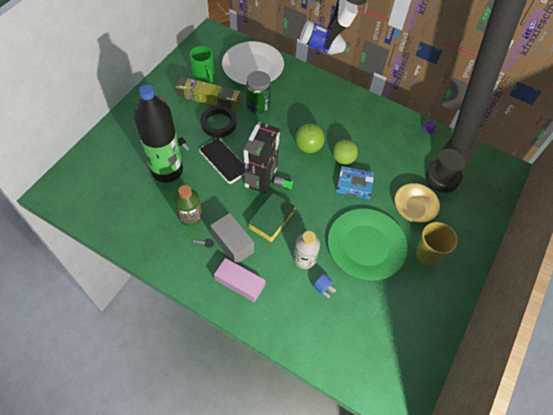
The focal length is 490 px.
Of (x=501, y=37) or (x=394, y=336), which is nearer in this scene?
(x=501, y=37)

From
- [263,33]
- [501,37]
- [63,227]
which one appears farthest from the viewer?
[263,33]

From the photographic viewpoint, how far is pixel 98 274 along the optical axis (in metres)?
1.883

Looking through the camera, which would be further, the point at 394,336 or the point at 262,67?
the point at 262,67

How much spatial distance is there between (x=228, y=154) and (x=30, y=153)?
0.513 meters

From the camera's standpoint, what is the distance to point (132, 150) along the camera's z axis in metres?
1.402

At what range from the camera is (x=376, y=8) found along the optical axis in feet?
4.956

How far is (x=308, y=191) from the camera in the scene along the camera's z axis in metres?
1.354

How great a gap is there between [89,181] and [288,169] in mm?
545

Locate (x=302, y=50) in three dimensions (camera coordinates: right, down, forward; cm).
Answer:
(9.6, -57.4, 180.6)

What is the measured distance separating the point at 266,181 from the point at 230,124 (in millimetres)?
241

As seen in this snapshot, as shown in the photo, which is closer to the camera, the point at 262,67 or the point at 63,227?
the point at 63,227

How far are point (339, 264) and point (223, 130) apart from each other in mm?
514

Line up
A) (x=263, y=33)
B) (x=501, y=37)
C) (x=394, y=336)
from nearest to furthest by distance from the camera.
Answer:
(x=501, y=37) → (x=394, y=336) → (x=263, y=33)

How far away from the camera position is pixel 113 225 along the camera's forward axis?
1278mm

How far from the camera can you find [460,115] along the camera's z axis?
46.10 inches

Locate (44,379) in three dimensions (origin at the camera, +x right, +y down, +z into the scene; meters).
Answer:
(-0.898, 0.664, 1.911)

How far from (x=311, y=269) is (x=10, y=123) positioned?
2.629 ft

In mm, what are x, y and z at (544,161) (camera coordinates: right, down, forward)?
(707, -122, 1299)

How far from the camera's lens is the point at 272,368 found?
6.445 ft

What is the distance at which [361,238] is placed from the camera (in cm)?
128.3

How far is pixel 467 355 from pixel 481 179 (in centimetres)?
56.0

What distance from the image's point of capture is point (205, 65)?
4.828ft
